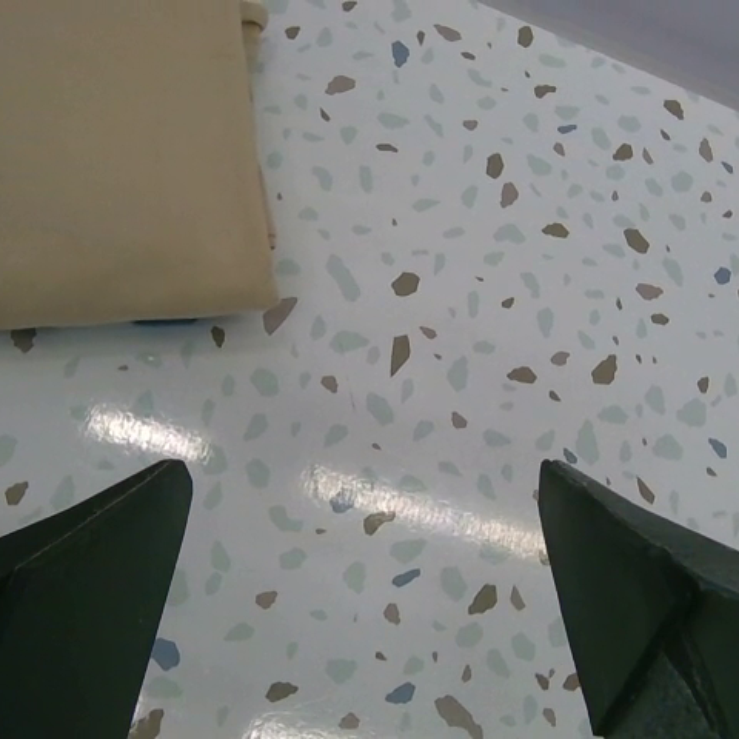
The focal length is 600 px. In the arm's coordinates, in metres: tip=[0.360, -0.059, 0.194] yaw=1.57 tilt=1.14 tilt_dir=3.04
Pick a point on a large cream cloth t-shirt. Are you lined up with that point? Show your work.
Large cream cloth t-shirt: pixel (79, 180)
Spot straight below the gripper: (303, 515)
Offset right in the picture ≈ -0.116 m
Offset up in the picture ≈ 0.150 m
Picture right, in the arm's axes = (cos(yaw), sin(yaw)) = (cos(1.57), sin(1.57)) = (0.001, 1.000)
Picture up, in the arm's axes = (-sin(yaw), cos(yaw)) = (-1.000, 0.001)
Move = offset right × picture right + offset up × picture up = -0.116 × (0.001, 1.000) + 0.150 × (-1.000, 0.001) = (-0.150, -0.116) m
New position = tip + move = (0.360, -0.059) + (-0.150, -0.116) = (0.210, -0.175) m
Length of the move = √((-0.150)² + (-0.116)²) = 0.190 m
Lined up (within 0.02 m)? 0.190 ≥ 0.02, so no
